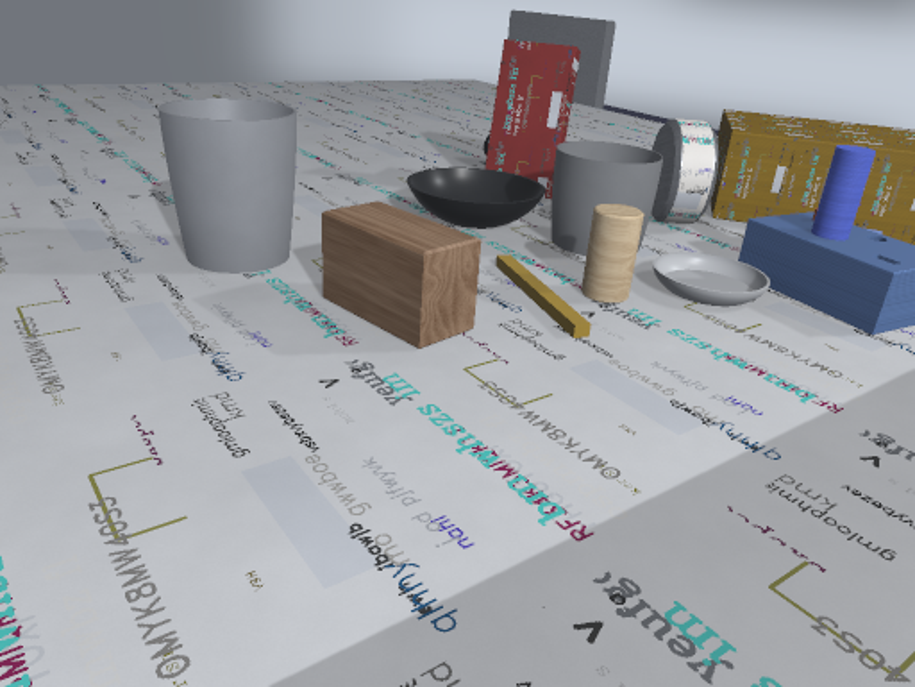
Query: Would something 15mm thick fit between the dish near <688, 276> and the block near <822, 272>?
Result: no
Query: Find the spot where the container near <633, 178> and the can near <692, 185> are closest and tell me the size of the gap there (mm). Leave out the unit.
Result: 36
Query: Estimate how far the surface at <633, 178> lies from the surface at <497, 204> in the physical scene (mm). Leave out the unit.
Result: 100
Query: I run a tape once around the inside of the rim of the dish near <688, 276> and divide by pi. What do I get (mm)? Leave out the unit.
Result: 71
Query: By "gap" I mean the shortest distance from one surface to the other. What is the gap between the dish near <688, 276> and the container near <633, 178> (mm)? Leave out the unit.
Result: 31
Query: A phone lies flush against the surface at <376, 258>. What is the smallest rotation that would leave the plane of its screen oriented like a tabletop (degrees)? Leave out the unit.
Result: 90
